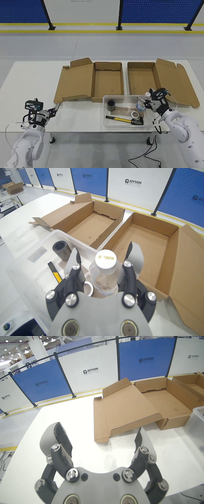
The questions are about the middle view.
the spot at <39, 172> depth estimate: 129.0 inches.
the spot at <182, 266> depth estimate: 8.6 inches.
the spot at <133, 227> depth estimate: 16.3 inches.
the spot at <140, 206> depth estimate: 73.1 inches.
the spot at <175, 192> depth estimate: 48.0 inches.
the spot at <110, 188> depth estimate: 78.6 inches.
